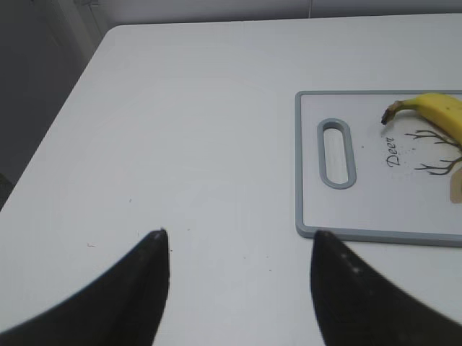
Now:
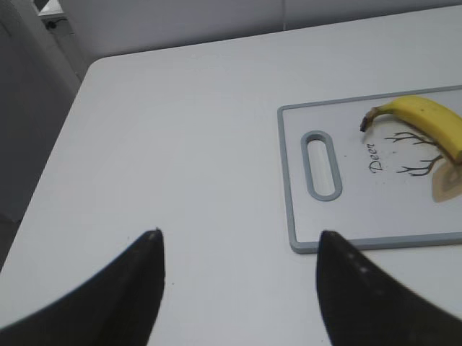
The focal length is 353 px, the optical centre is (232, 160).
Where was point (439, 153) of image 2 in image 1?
[461, 155]
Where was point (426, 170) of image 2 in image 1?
[446, 170]
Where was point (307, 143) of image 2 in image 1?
[324, 130]
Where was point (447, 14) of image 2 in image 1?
out of view
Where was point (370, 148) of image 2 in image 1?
[389, 142]
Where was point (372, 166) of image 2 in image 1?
[389, 160]
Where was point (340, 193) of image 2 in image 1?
[353, 183]
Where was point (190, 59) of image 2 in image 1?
[210, 35]
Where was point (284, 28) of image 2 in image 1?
[308, 15]
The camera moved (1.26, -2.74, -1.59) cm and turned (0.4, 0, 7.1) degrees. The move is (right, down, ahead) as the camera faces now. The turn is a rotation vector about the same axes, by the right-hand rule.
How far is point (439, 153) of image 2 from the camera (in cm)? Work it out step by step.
Same point in image 1: (461, 155)
Lens distortion: small
Without the rotation = (461, 155) rotated by (-0.4, 0, -7.1) degrees = (459, 129)
Disparity in y = 129 − 153 = -24 px
Pixels from centre = 129 − 160 = -31 px
Depth = (focal length × move down − pixels from centre × move ahead) / disparity = (353 × (-2.74) − (-31) × (-1.59)) / (-24) = (-967.22 − 49.29) / (-24) = -1016.51 / (-24) = 42.4 cm
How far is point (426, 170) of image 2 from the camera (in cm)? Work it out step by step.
Same point in image 1: (446, 170)
Lens distortion: small
Without the rotation = (446, 170) rotated by (-0.4, 0, -7.1) degrees = (446, 146)
Disparity in y = 146 − 170 = -24 px
Pixels from centre = 146 − 160 = -14 px
Depth = (focal length × move down − pixels from centre × move ahead) / disparity = (353 × (-2.74) − (-14) × (-1.59)) / (-24) = (-967.22 − 22.26) / (-24) = -989.48 / (-24) = 41.2 cm
